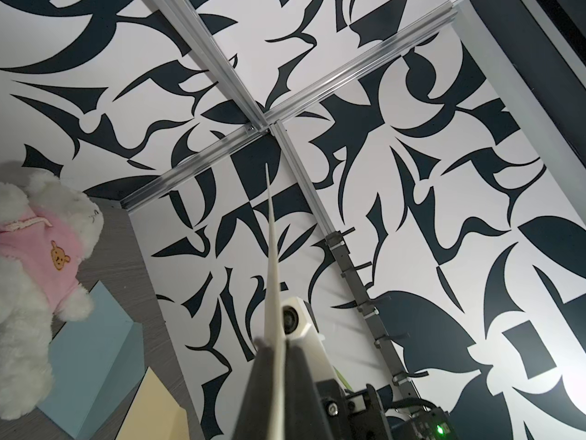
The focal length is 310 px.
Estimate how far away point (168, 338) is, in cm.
71.5
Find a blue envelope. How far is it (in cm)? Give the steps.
Pixel: (96, 349)
Opposite edges: (48, 416), (130, 318)
Apparent span = sqrt((130 - 48)**2 + (416 - 318)**2) = 128 px
Actual span ~ 20.7 cm
Depth = focal length * actual span / apparent span = 310 * 20.7 / 128 = 50.1 cm
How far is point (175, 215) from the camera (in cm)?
83.2
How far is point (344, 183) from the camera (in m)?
0.754
